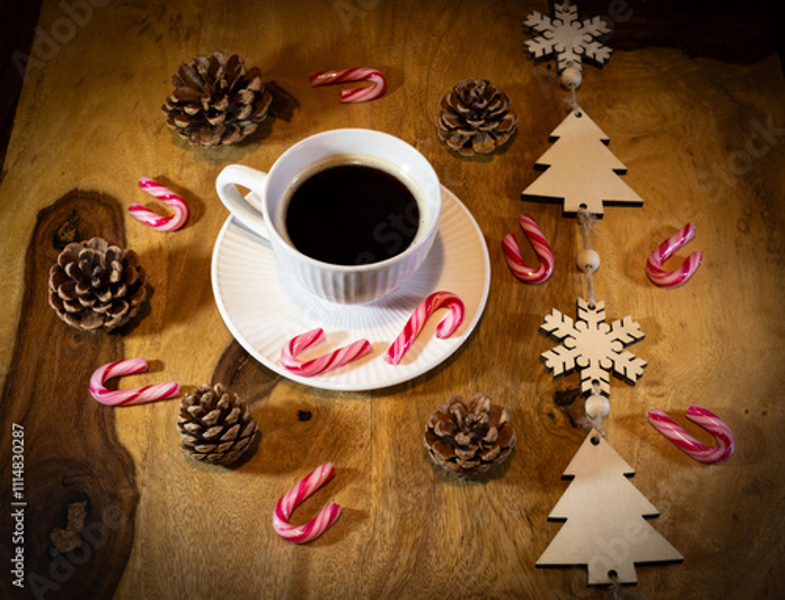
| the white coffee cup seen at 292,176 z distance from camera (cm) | 55 |
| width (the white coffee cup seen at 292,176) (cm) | 9 |
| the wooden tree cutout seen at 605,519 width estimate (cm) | 7 |
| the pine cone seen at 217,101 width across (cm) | 6 |
